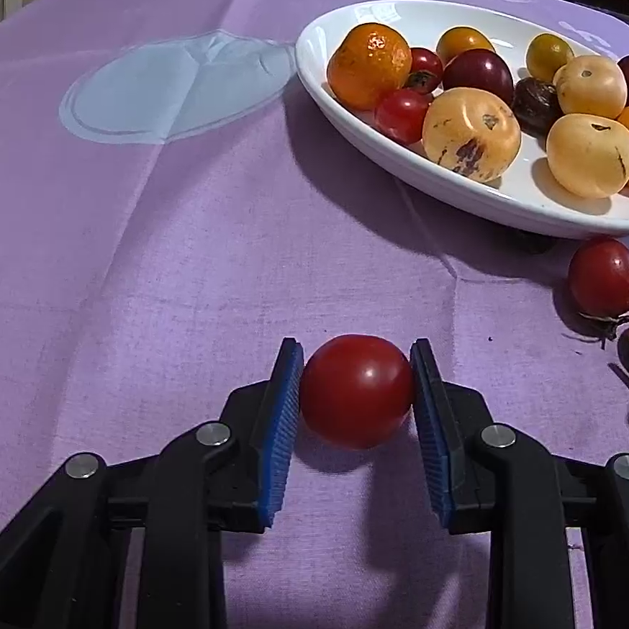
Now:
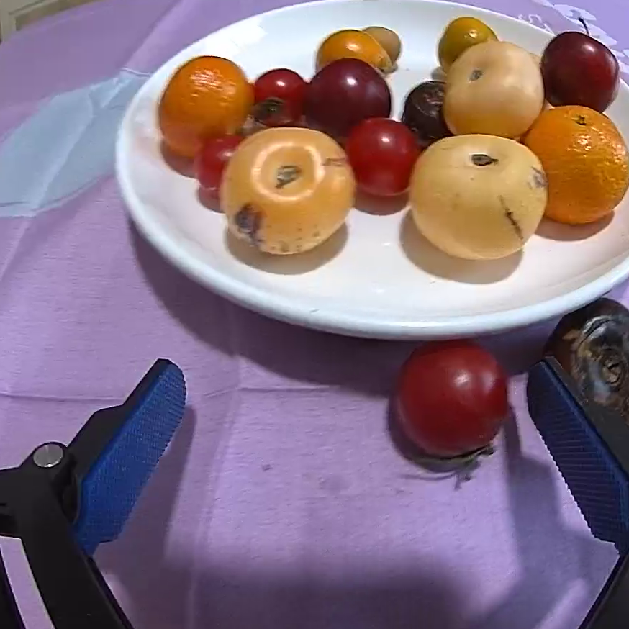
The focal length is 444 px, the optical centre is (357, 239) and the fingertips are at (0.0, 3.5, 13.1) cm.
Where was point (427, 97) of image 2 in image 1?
[535, 87]
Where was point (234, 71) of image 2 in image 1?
[401, 40]
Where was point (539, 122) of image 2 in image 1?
[623, 113]
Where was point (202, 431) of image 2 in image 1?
[431, 315]
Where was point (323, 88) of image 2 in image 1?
[468, 68]
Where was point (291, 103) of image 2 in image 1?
[439, 77]
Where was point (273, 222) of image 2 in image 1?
[491, 153]
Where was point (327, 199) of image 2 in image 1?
[514, 142]
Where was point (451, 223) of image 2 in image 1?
[582, 165]
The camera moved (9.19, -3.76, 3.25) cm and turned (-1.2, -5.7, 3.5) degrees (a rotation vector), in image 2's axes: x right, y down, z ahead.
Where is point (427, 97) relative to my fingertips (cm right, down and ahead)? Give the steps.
Same point in image 1: (535, 87)
Lens distortion: too large to triangulate
Depth ≈ 19.1 cm
Right of the camera ≈ 3.2 cm
Down from the camera ≈ -6.4 cm
From the fingertips = (right, down, depth) - fingertips = (3.2, -6.4, 19.1) - (0.0, 3.5, 13.1) = (3.2, -9.9, 6.0) cm
Is that point where the fingertips would close? no
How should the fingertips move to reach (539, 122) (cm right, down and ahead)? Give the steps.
Same point in image 1: (623, 113)
Lens distortion: too large to triangulate
Depth ≈ 15.8 cm
Right of the camera ≈ 7.1 cm
Down from the camera ≈ -4.6 cm
From the fingertips = (right, down, depth) - fingertips = (7.1, -4.6, 15.8) - (0.0, 3.5, 13.1) = (7.1, -8.1, 2.7) cm
Is that point where the fingertips would close? no
